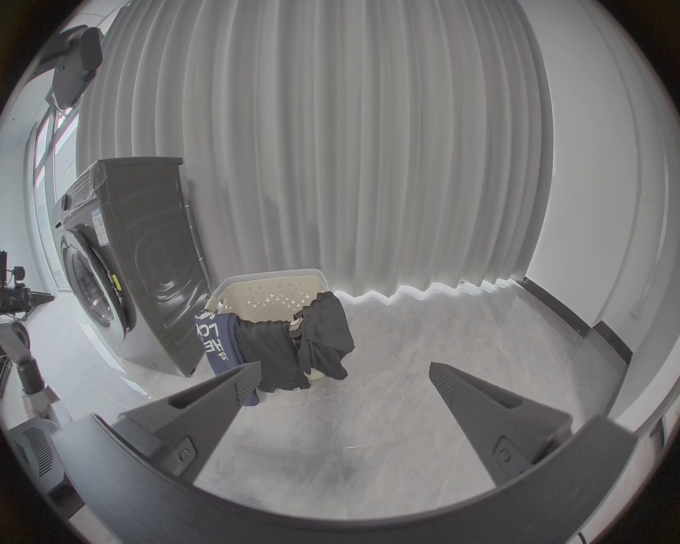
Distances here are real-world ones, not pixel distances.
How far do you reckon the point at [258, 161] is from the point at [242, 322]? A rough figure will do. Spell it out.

seventy-six centimetres

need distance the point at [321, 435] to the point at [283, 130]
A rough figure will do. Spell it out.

one hundred fifteen centimetres

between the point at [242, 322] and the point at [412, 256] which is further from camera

the point at [412, 256]

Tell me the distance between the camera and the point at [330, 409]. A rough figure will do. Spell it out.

fifty-four centimetres

